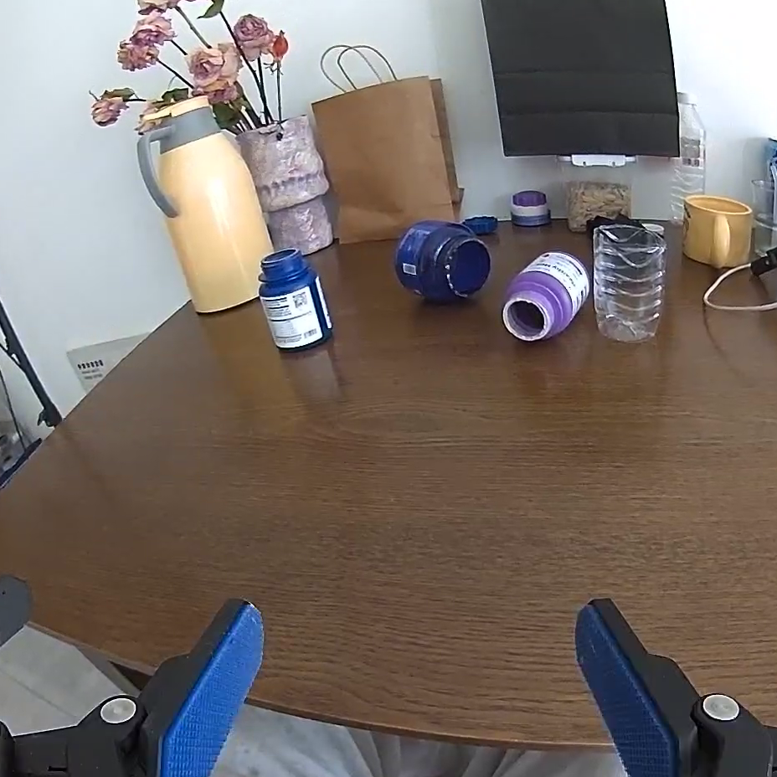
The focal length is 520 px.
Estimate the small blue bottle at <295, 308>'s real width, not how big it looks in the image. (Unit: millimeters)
roughly 62 mm
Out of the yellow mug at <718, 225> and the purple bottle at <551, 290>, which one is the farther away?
the yellow mug
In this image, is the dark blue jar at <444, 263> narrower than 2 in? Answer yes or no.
no
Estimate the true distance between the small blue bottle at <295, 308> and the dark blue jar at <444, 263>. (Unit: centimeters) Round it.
roughly 15 cm
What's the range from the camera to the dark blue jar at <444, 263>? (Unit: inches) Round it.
roughly 19 in
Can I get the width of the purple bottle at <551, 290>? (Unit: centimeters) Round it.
roughly 6 cm
